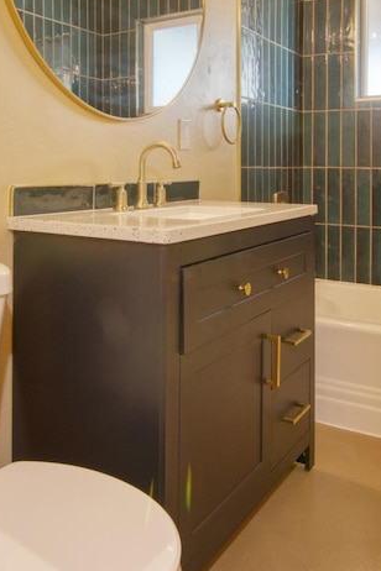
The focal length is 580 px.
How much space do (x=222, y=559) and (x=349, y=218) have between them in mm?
1876

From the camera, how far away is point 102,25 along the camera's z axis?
1.57 meters

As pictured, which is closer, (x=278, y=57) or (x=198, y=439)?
(x=198, y=439)

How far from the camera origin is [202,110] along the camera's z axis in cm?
213

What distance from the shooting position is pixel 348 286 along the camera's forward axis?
119 inches

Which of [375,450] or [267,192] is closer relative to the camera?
[375,450]

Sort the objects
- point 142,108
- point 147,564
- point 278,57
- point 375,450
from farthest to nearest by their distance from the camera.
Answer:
point 278,57, point 375,450, point 142,108, point 147,564

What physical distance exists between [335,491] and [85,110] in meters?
1.45

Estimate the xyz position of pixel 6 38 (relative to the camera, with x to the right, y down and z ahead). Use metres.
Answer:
(-0.45, -0.60, 1.31)

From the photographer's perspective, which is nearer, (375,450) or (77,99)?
(77,99)

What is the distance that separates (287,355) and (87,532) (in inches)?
37.8

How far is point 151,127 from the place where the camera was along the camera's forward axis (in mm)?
1868

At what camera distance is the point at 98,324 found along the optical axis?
1324 mm

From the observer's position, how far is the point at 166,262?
3.96 feet

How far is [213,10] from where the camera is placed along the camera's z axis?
83.0 inches

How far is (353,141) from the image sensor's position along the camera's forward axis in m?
2.98

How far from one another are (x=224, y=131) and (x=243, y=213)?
774 mm

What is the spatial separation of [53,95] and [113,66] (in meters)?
0.26

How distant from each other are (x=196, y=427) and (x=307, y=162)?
2094 mm

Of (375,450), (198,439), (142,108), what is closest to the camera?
(198,439)

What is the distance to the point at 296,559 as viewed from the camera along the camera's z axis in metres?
1.72

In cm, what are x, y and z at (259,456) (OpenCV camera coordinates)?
(19, 45, 172)

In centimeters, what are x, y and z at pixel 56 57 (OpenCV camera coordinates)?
(-36, -61, 144)
